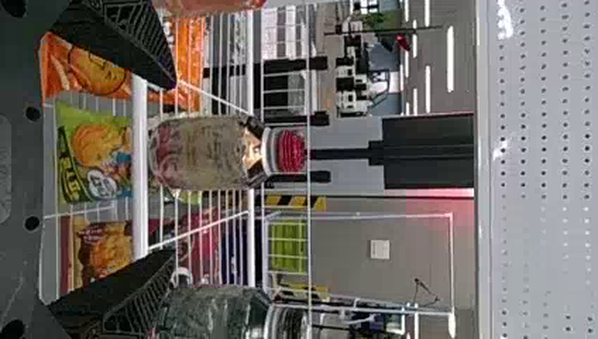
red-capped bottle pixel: x=205, y=151
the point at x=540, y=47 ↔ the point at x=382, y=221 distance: 1.71 metres
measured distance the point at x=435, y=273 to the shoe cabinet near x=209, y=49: not visible
